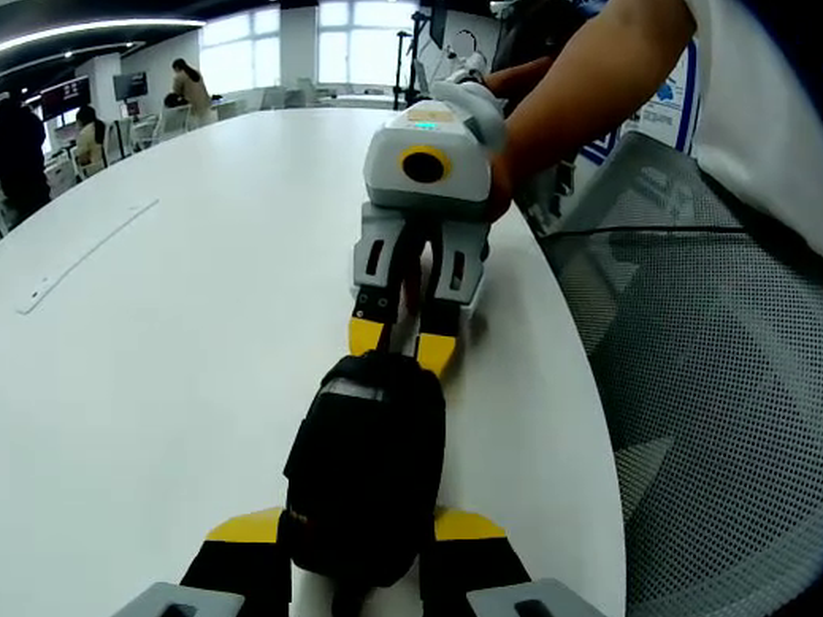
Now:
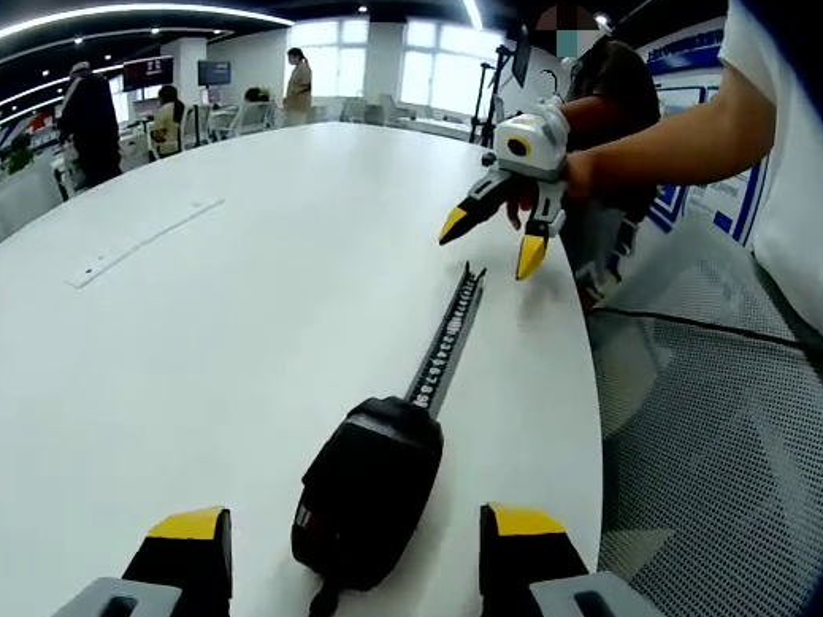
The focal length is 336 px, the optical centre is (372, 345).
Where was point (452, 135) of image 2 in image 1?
[376, 106]
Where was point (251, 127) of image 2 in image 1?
[173, 132]
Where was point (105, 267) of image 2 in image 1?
[50, 287]
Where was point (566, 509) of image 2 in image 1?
[569, 430]
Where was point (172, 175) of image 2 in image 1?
[101, 188]
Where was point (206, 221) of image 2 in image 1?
[144, 222]
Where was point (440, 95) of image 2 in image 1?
[358, 71]
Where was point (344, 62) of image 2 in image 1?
[259, 53]
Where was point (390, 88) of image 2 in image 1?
[308, 71]
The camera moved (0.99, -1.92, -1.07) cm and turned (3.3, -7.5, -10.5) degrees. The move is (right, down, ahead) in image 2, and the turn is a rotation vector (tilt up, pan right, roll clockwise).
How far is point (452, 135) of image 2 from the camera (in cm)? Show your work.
In image 1: (376, 106)
Lens distortion: too large to triangulate
Depth by eye ≈ 292.7 cm
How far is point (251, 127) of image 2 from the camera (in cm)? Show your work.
In image 1: (173, 132)
Lens distortion: too large to triangulate
Depth by eye ≈ 324.4 cm
